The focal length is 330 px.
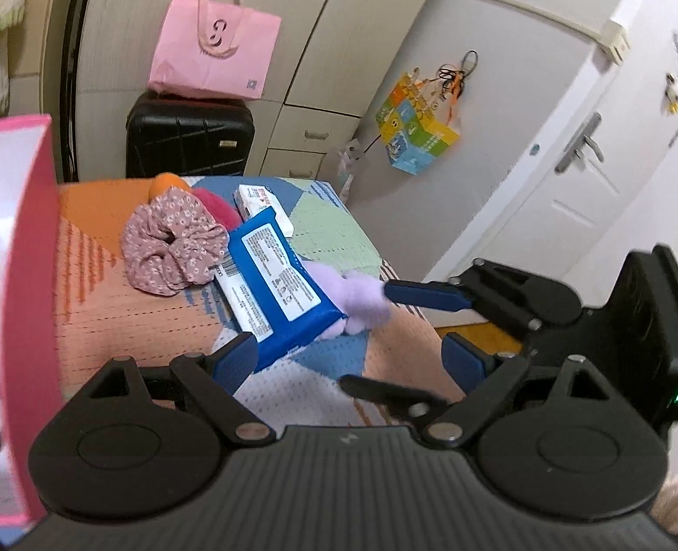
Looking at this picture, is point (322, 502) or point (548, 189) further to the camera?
point (548, 189)

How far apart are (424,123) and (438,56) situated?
1.029 feet

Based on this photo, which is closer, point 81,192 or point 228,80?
point 81,192

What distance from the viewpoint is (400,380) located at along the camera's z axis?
29.1 centimetres

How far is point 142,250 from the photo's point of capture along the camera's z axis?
0.227 m

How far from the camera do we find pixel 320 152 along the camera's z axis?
1.225m

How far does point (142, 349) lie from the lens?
209mm

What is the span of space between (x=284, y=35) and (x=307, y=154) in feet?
1.631

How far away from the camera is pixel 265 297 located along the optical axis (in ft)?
0.835

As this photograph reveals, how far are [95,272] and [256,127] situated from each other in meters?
0.933

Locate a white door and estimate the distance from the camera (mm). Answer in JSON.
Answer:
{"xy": [576, 174], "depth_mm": 760}

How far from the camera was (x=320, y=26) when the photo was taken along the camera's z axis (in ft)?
2.580

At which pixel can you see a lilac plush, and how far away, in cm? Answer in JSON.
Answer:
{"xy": [365, 301], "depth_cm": 28.5}

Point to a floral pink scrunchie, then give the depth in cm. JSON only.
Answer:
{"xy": [174, 244], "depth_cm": 23.0}

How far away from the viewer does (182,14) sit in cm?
53.9

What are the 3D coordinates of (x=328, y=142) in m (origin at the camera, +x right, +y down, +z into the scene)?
(-0.042, -0.514, 1.202)

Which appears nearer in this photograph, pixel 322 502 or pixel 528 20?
pixel 322 502

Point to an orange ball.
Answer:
(165, 185)

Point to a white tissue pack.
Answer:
(262, 203)

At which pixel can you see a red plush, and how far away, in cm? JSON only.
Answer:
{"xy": [214, 204], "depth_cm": 27.1}

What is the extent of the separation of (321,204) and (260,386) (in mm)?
262

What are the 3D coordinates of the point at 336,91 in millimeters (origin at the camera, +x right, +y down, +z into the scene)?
(-11, -643, 1021)

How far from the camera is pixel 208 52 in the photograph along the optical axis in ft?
2.058
